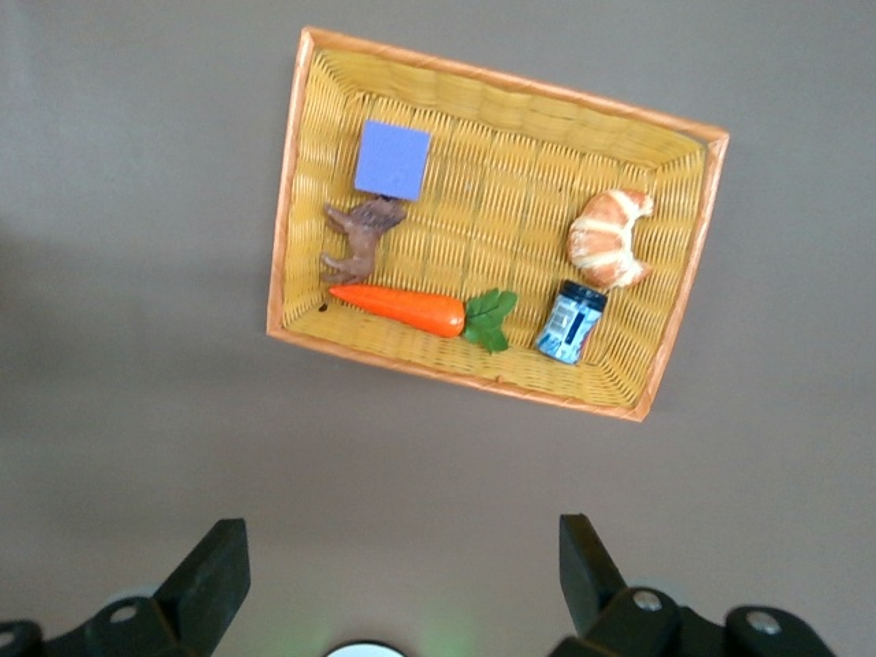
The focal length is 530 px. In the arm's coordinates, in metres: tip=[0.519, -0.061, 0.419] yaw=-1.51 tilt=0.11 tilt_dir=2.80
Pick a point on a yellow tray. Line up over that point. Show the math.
Yellow tray: at (281, 204)
Going straight down, the gripper lands at: (442, 308)
Error right in the image ≈ -0.146 m
Error up in the image ≈ 0.103 m
Image right, in the arm's axes = (cos(yaw), sin(yaw)) = (cos(-1.51), sin(-1.51)) = (0.061, -0.998)
Image up, in the arm's axes = (-sin(yaw), cos(yaw)) = (0.998, 0.061)
Move = error right × image right + error up × image up = -0.146 × (0.061, -0.998) + 0.103 × (0.998, 0.061) = (0.094, 0.152) m
Target = tip + move = (0.519, -0.061) + (0.094, 0.152) = (0.613, 0.091) m
Length of the move = √(0.094² + 0.152²) = 0.179 m
Lined up before moving (within 0.02 m)? 0.179 ≥ 0.02, so no
